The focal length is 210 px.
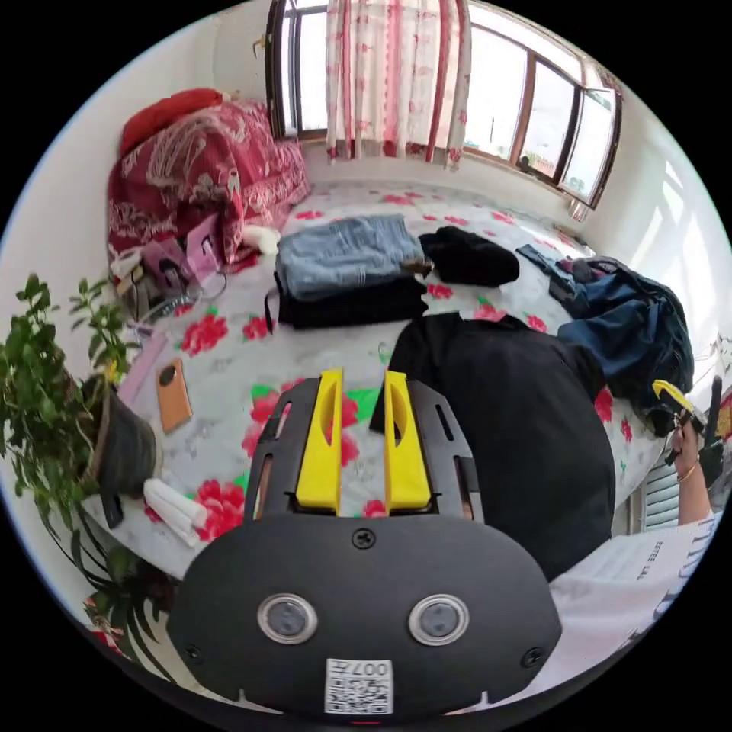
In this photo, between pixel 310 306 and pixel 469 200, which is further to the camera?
pixel 469 200

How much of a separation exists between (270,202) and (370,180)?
1208 mm

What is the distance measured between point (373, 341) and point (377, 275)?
6.14 inches

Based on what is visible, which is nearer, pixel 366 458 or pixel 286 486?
pixel 286 486

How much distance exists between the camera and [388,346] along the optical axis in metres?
0.498

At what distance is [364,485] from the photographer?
1.114ft

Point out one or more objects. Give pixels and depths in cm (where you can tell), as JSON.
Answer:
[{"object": "flowered bedsheet", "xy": [221, 427], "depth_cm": 37.6}, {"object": "black short sleeve", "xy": [518, 427]}]

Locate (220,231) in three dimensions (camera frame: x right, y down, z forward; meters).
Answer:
(-0.599, -0.572, 0.628)

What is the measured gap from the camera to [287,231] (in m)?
0.874

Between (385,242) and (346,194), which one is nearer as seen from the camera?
(385,242)

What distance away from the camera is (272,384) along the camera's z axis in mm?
432

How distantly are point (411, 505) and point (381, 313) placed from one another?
504 mm

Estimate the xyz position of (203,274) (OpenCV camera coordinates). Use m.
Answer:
(-0.635, -0.379, 0.622)

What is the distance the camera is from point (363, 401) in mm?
422

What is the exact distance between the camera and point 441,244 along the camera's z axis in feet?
1.985

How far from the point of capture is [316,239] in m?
0.508

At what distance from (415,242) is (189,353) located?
705 mm

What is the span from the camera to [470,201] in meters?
1.397
